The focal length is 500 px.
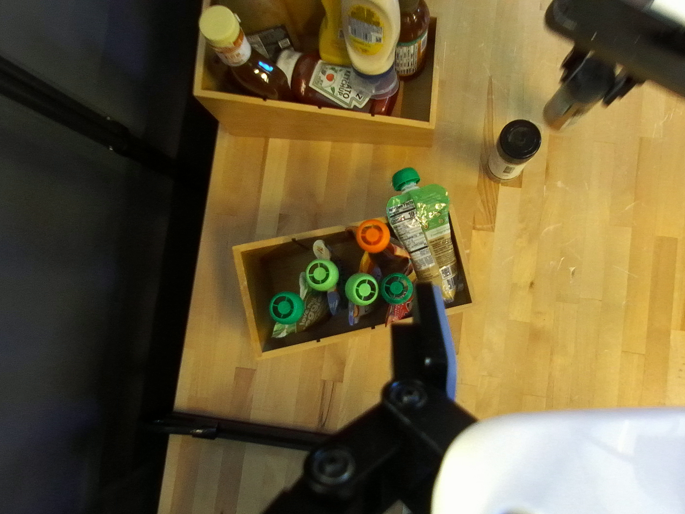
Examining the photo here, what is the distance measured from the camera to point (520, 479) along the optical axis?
6.9cm

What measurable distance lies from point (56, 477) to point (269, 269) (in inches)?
16.57

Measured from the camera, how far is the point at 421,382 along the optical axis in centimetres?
10.8

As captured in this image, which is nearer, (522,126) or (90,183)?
(522,126)

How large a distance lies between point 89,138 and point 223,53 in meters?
0.30

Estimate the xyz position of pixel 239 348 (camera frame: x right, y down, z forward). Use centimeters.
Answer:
(-13.2, 11.8, 65.4)

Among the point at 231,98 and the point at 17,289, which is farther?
the point at 17,289

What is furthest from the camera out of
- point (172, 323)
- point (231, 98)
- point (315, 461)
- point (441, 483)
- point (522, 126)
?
point (172, 323)

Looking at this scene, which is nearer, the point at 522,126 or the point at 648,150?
the point at 522,126

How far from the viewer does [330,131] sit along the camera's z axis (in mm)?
635

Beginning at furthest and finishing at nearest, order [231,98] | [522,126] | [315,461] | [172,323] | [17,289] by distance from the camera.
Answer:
[172,323]
[17,289]
[231,98]
[522,126]
[315,461]

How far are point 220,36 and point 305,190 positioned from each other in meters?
0.23

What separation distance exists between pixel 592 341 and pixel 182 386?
522mm

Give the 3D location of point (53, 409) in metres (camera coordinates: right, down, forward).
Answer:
(-0.387, 0.205, 0.692)

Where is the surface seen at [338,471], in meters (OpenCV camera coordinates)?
(-0.001, 0.040, 0.092)

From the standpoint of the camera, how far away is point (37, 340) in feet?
2.15

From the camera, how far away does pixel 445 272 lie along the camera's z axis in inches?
23.39

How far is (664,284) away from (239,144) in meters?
0.57

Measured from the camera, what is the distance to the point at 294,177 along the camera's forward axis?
2.204ft

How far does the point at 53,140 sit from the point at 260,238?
0.911 feet

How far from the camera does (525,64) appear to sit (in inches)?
25.67

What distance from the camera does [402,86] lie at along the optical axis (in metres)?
0.64

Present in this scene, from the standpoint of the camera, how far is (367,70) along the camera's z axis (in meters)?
0.56
